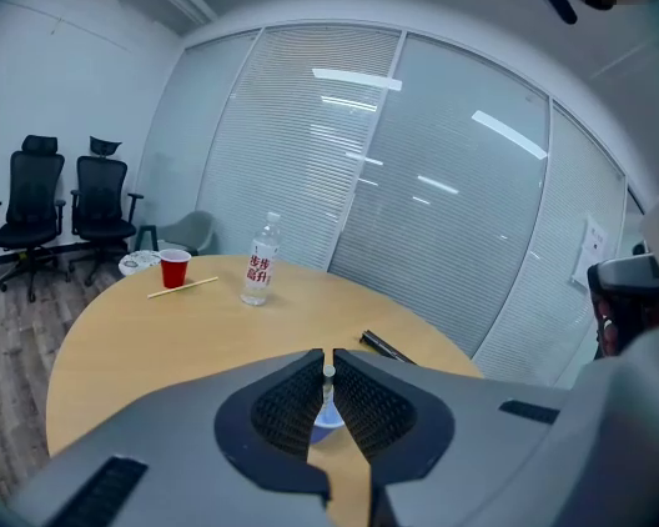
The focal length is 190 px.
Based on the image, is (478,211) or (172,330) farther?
(478,211)

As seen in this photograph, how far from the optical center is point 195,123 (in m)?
1.091

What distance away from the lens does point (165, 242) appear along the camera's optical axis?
3.530 ft

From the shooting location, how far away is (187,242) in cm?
107.5

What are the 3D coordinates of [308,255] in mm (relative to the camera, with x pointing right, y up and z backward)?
(-122, 48, -1108)

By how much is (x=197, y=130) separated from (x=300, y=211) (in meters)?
1.139

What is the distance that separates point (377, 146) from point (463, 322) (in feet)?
3.706

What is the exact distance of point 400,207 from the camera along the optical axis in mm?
939

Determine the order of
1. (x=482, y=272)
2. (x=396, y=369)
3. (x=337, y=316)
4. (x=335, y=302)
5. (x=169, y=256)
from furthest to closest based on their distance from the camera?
(x=482, y=272) > (x=335, y=302) > (x=337, y=316) > (x=169, y=256) > (x=396, y=369)

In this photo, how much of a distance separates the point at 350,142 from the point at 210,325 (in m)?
1.054

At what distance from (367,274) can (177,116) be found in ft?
6.784

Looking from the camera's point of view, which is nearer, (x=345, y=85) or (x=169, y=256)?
(x=169, y=256)

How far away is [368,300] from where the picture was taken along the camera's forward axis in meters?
0.761

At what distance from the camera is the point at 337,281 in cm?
87.3

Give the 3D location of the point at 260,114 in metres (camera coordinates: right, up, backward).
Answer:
(-0.455, 0.982, -0.991)

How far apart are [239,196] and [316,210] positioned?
55.3 centimetres

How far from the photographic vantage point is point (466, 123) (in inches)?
29.76

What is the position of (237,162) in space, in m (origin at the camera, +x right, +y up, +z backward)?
(-0.614, 0.672, -1.088)

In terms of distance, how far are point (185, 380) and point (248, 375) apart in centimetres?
23.4

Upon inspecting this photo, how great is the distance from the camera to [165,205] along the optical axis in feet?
4.215

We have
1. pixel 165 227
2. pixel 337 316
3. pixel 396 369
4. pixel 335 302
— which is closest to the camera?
pixel 396 369

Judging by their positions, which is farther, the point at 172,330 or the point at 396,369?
the point at 172,330

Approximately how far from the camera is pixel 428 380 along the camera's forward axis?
0.069m
